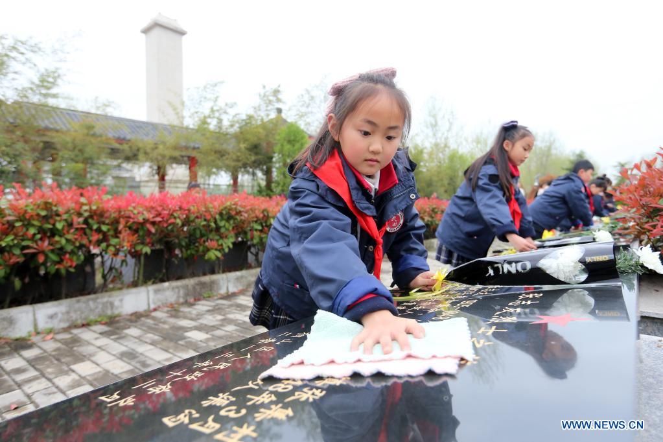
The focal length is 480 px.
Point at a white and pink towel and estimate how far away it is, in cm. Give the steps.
Position in the image: (397, 361)
Edges: (260, 376), (470, 346)
Apparent size = sqrt((470 - 260)^2 + (376 - 346)^2) = 212 px
True size ≈ 24.3 cm
Distance from the camera = focal length * true size / apparent size = 480 * 24.3 / 212 = 55.0 cm
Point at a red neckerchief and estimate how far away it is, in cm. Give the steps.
Position in the image: (343, 190)
Edges: (326, 159), (378, 279)
Apparent size = sqrt((378 - 326)^2 + (279 - 159)^2) = 131 px
True size ≈ 21.3 cm
Distance from the camera = focal length * true size / apparent size = 480 * 21.3 / 131 = 78.0 cm
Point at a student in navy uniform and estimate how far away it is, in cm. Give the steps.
Position in the image: (349, 220)
Edges: (351, 349), (375, 70)
Apparent size = sqrt((375 - 351)^2 + (349 - 70)^2) = 280 px
True size ≈ 45.6 cm
Distance from the camera = focal length * true size / apparent size = 480 * 45.6 / 280 = 78.2 cm
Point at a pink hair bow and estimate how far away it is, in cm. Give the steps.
Position in the image: (353, 78)
Edges: (329, 94), (394, 67)
Apparent size = sqrt((394 - 329)^2 + (94 - 67)^2) = 70 px
True size ≈ 12.4 cm
Distance from the camera = focal length * true size / apparent size = 480 * 12.4 / 70 = 85.0 cm
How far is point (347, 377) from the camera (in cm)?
52.2
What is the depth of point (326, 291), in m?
0.654
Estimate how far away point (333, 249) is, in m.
0.680
